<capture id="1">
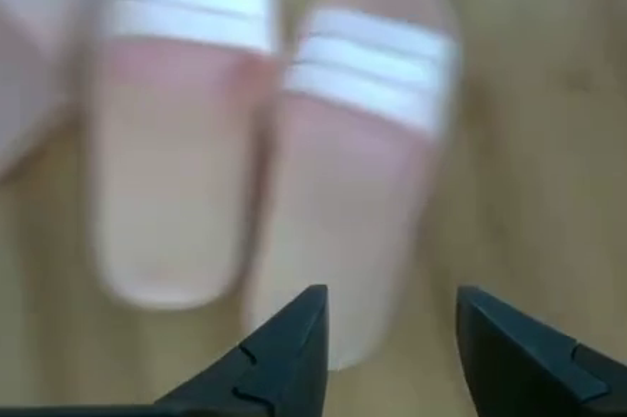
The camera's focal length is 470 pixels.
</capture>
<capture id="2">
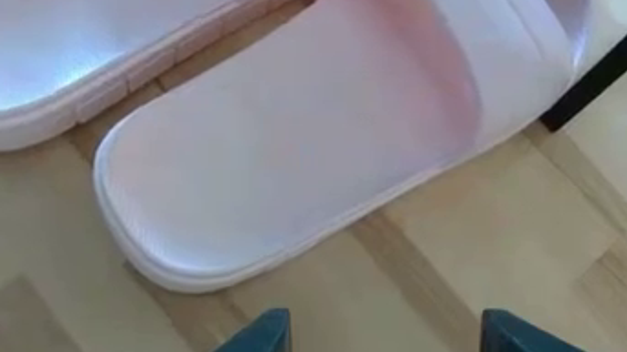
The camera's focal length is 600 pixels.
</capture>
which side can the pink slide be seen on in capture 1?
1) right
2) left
2

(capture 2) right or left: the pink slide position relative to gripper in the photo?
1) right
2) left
1

